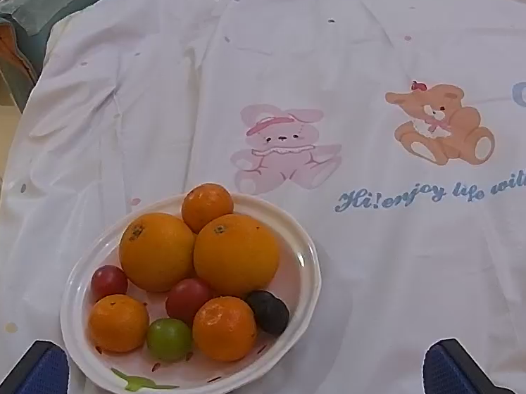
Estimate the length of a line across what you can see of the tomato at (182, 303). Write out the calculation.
True span ≈ 3.4 cm
Edge pixels: (172, 317), (201, 280)
Span in pixels = √((201 - 172)² + (317 - 280)²) = 47 px
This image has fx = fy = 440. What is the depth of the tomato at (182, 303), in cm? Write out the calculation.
Depth = focal length · true span / span in pixels = 440 · 3.4 / 47 = 31.8 cm
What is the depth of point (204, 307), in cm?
28.7
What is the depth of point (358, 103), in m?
0.459
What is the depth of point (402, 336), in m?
0.263
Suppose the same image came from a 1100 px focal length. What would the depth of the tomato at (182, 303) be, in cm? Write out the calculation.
Depth = focal length · true span / span in pixels = 1100 · 3.4 / 47 = 79.6 cm
